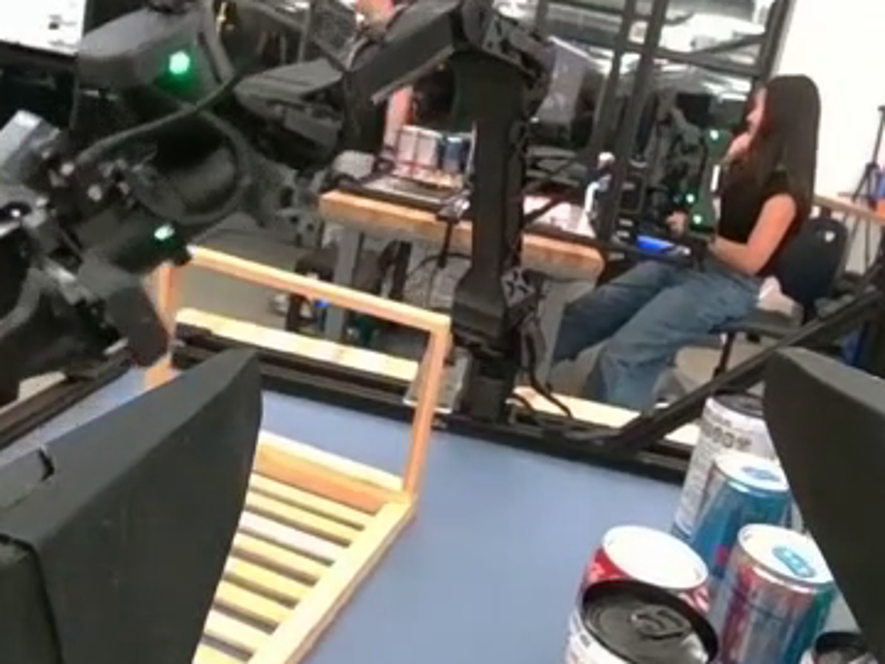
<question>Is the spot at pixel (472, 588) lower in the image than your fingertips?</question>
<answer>Yes.</answer>
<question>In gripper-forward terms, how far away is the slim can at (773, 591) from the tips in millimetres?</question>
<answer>224 mm.</answer>
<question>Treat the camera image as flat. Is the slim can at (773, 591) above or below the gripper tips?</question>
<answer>Below.</answer>
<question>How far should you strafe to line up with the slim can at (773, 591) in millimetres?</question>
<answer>Right by 159 mm.</answer>
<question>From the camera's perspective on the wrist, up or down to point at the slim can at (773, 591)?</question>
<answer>Down.</answer>
